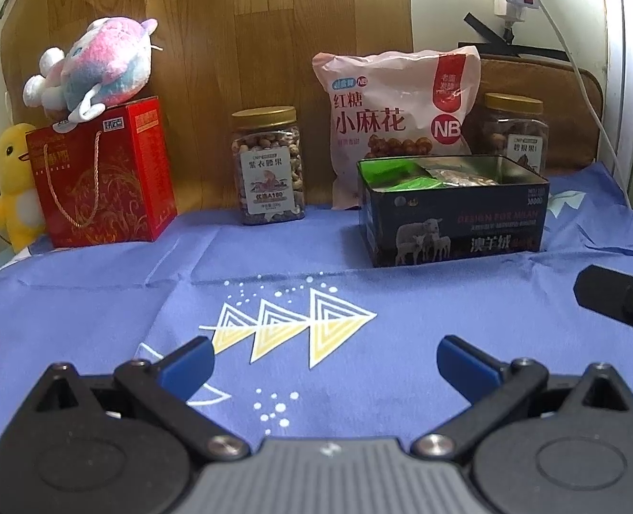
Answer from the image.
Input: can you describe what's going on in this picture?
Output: a black gripper with blue pads is open over a table covered with a blue patterned cloth. toward the back there are packaged snacks, a dark tin and a red gift bag with a plush toy on top. a wooden panel and part of a white wall are behind them.
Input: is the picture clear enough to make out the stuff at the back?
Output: yes, it's evenly lit and the items at the back are reasonably sharp.
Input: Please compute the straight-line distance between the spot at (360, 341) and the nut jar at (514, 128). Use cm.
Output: 37.2 centimeters
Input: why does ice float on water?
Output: ice is less dense than liquid water because its molecules spread out as it freezes.
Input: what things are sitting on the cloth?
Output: red gift bag, plush toys, two gold-lidded jars, pink snack bag, dark open tin
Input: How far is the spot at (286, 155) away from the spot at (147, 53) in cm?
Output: 26.0 centimeters
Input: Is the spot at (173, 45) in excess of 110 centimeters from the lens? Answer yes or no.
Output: no
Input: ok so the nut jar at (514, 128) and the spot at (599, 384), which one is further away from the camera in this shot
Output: the nut jar at (514, 128)
